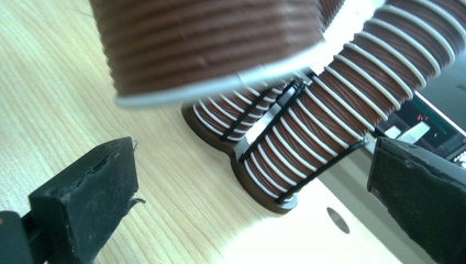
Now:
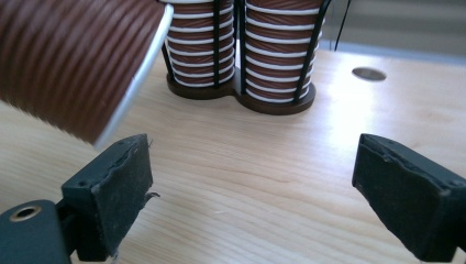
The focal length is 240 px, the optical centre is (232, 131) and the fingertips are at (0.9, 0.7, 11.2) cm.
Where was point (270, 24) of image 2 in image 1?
[306, 128]
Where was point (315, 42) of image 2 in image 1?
[328, 167]
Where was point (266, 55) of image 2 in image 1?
[284, 146]
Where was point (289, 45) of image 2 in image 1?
[308, 154]
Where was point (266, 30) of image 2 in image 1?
[299, 129]
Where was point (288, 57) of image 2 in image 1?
[300, 162]
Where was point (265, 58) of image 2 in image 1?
[281, 148]
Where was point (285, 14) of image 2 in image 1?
[322, 129]
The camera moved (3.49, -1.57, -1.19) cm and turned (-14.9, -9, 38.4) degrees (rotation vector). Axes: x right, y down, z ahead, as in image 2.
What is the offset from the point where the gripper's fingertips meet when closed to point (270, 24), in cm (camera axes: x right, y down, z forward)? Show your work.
In image 1: (306, 128)
Lens distortion: small
Without the rotation = (306, 128) rotated by (14.9, 9, -38.4) degrees = (311, 1)
Parallax in x = 311 - 270 = 41 px
Pixels from centre = 311 - 232 = 79 px
Depth = (focal length * move right - pixels from centre * move ahead) / parallax = (240 * 3.49 - 79 * (-1.19)) / 41 = (837.6 - (-94.01)) / 41 = 931.61 / 41 = 22.7 cm
Right of the camera = (x - centre x) * depth / focal length = (270 - 232) * 22.7 / 240 = 3.6 cm
Down from the camera = (y - centre y) * depth / focal length = (24 - 131) * 22.7 / 240 = -10.1 cm
Offset = (right, down, depth) - fingertips = (3.6, -10.1, 22.7) - (0.9, 0.7, 11.2) = (2.7, -10.8, 11.5) cm
Between the fingers? no
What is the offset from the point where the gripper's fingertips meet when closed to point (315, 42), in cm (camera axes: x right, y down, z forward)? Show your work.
In image 1: (328, 167)
Lens distortion: small
Without the rotation = (328, 167) rotated by (14.9, 9, -38.4) degrees = (357, 21)
Parallax in x = 357 - 315 = 42 px
Pixels from centre = 357 - 232 = 125 px
Depth = (focal length * move right - pixels from centre * move ahead) / parallax = (240 * 3.49 - 125 * (-1.19)) / 42 = (837.6 - (-148.75)) / 42 = 986.35 / 42 = 23.5 cm
Right of the camera: about 8.3 cm
Down from the camera: about -8.8 cm
Offset = (right, down, depth) - fingertips = (8.3, -8.8, 23.5) - (0.9, 0.7, 11.2) = (7.4, -9.5, 12.3) cm
Between the fingers? no
